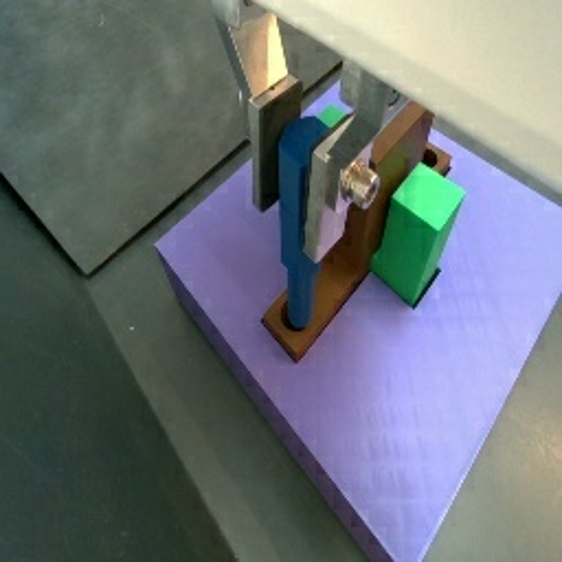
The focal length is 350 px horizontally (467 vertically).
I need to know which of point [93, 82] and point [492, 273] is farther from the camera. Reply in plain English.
Of the two, point [93, 82] and point [492, 273], the farther is point [93, 82].
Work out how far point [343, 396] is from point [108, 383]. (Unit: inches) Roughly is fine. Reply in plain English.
Point [343, 396] and point [108, 383] are 6 in apart.
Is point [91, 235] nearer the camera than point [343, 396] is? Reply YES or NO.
NO
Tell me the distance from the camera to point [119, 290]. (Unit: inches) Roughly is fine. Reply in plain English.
Point [119, 290] sits 13 in from the camera.
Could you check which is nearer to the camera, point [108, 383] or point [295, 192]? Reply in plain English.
Of point [108, 383] and point [295, 192], the one in front from the camera's view is point [295, 192].
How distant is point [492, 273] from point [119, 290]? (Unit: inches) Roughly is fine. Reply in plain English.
Measured point to point, point [119, 290] and point [492, 273] are 12 in apart.
